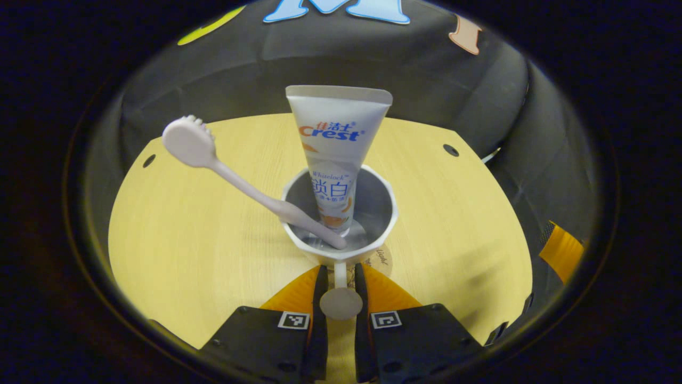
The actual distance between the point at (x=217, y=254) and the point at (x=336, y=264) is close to nineteen centimetres.
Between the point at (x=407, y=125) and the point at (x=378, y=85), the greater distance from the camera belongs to the point at (x=407, y=125).
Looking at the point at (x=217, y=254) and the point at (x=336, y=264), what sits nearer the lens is the point at (x=336, y=264).
